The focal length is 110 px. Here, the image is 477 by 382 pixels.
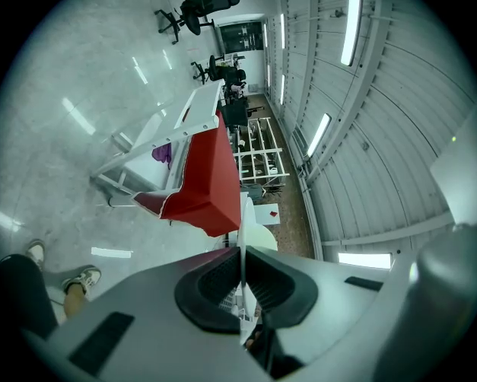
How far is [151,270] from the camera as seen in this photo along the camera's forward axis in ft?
0.168

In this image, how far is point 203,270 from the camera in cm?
6.1

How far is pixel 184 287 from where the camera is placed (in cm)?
4.6

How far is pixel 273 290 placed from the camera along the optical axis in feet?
0.209

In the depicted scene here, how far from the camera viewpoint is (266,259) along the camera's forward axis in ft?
0.241

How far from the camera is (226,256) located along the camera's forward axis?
80 mm

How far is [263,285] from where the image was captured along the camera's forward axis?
74 mm

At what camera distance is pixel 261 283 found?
0.075 m
